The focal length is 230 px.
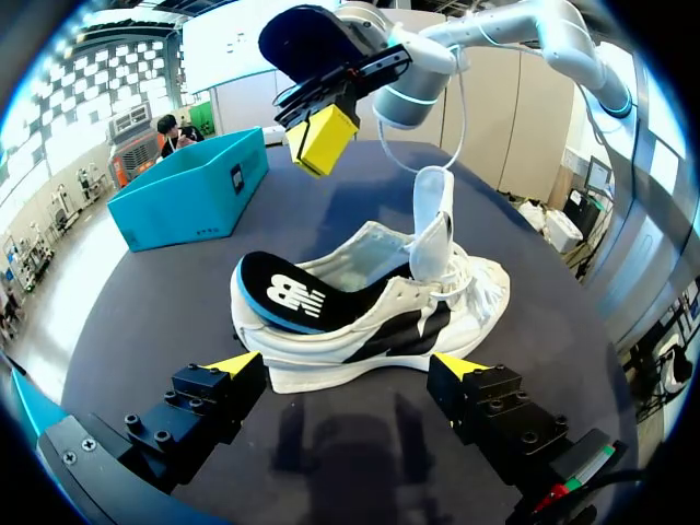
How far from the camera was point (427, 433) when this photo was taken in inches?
6.24

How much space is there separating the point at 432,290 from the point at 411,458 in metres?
0.148

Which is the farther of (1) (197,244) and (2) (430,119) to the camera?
(2) (430,119)

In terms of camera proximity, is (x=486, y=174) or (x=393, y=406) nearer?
(x=393, y=406)

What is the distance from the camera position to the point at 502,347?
0.698ft

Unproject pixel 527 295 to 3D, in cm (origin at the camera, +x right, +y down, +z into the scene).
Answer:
(26.4, 4.1, 26.3)

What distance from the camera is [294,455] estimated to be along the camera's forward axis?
14.7 centimetres

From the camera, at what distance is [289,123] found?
174 mm

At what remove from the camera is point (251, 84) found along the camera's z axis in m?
1.612

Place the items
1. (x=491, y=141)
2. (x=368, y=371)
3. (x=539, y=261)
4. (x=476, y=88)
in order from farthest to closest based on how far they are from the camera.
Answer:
(x=491, y=141)
(x=476, y=88)
(x=539, y=261)
(x=368, y=371)

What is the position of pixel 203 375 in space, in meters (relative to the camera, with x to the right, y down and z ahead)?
(-0.049, 0.037, 0.061)

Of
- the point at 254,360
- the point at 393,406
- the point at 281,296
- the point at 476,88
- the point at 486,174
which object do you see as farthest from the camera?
the point at 486,174

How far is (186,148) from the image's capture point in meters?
0.532

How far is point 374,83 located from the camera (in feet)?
0.453

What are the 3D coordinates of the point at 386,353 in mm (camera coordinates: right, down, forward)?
(31, 69, 176)

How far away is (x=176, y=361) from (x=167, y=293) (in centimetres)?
13.1

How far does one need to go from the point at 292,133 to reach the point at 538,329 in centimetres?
34.8

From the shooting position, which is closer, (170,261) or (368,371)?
(368,371)

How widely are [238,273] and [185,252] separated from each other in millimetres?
326

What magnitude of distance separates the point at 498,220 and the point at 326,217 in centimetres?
35.6

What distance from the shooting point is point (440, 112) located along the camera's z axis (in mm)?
1622

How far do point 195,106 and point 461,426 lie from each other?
590.4cm

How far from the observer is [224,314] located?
258mm
